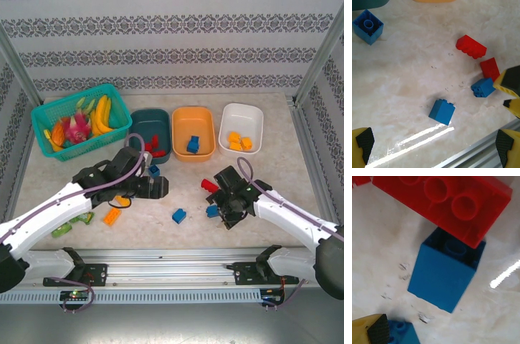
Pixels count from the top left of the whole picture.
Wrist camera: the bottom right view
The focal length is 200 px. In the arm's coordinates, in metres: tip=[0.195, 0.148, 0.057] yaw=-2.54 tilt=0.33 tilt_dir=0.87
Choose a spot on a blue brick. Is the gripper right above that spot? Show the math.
Blue brick: pixel (445, 270)
Going straight down, the gripper lands at: (466, 297)
Gap right in the picture ≈ -0.012 m
Gap up in the picture ≈ 0.016 m
Picture right, in the arm's axes = (cos(yaw), sin(yaw)) = (cos(-2.54), sin(-2.54)) = (-0.824, -0.566)
Picture up, in the arm's axes = (-sin(yaw), cos(yaw)) = (0.566, -0.824)
Move = gap right · picture right + gap up · picture up = -0.012 · (-0.824, -0.566) + 0.016 · (0.566, -0.824) = (0.019, -0.006) m
Goal = tip + move = (0.195, 0.148) + (0.019, -0.006) = (0.214, 0.142) m
Length of the move = √(0.019² + (-0.006)²) = 0.01992 m
Lined up (within 0.02 m)? 0.01992 < 0.02, so yes
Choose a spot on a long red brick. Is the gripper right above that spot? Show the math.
Long red brick: pixel (442, 193)
Going straight down, the gripper lands at: (466, 297)
Gap right in the picture ≈ -0.017 m
Gap up in the picture ≈ 0.053 m
Picture right, in the arm's axes = (cos(yaw), sin(yaw)) = (cos(-2.54), sin(-2.54)) = (-0.824, -0.566)
Picture up, in the arm's axes = (-sin(yaw), cos(yaw)) = (0.566, -0.824)
Move = gap right · picture right + gap up · picture up = -0.017 · (-0.824, -0.566) + 0.053 · (0.566, -0.824) = (0.044, -0.034) m
Goal = tip + move = (0.195, 0.148) + (0.044, -0.034) = (0.239, 0.114) m
Length of the move = √(0.044² + (-0.034)²) = 0.056 m
Lined up (within 0.02 m)? 0.056 ≥ 0.02, so no
